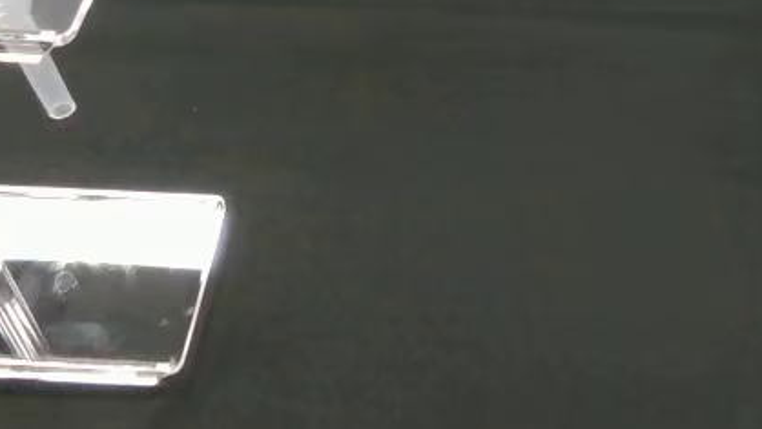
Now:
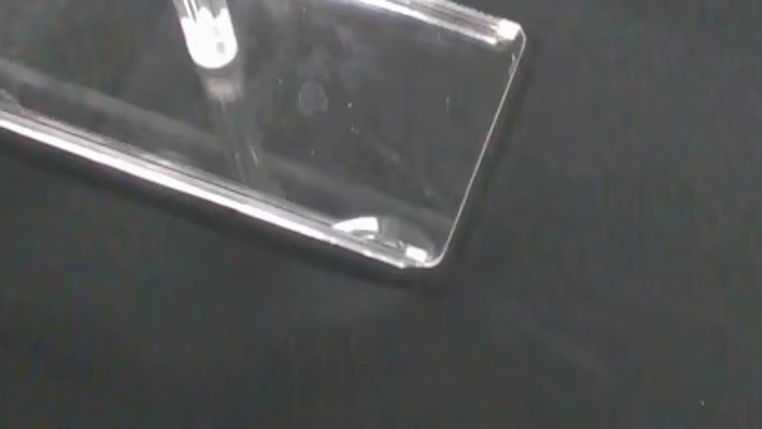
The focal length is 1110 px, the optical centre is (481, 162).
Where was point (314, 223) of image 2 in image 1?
[77, 369]
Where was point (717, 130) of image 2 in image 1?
[379, 227]
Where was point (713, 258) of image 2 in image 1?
[391, 312]
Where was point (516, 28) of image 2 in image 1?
[218, 198]
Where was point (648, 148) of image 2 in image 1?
[330, 252]
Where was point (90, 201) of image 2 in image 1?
out of view
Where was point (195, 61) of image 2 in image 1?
out of view
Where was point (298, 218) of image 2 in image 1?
[66, 368]
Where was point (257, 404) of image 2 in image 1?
out of view
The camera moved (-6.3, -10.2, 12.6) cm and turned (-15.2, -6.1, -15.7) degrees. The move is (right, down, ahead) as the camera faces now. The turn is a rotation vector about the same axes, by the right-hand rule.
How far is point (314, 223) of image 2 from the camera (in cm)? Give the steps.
Same point in image 1: (77, 369)
Lens distortion: small
Without the rotation = (77, 369) rotated by (15.2, 6.1, 15.7) degrees = (206, -24)
Disparity in y = -24 - 223 = -247 px
Pixels from centre = -24 - 162 = -186 px
Depth = (focal length · move down - pixels from centre · move ahead) / disparity = (1110 · (-10.2) - (-186) · 12.6) / (-247) = (-11322 - (-2343.6)) / (-247) = -8978.4 / (-247) = 36.3 cm
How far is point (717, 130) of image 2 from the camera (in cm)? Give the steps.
Same point in image 1: (379, 227)
Lens distortion: small
Without the rotation = (379, 227) rotated by (15.2, 6.1, 15.7) degrees = (523, -82)
Disparity in y = -82 - 130 = -212 px
Pixels from centre = -82 - 162 = -244 px
Depth = (focal length · move down - pixels from centre · move ahead) / disparity = (1110 · (-10.2) - (-244) · 12.6) / (-212) = (-11322 - (-3074.4)) / (-212) = -8247.6 / (-212) = 38.9 cm
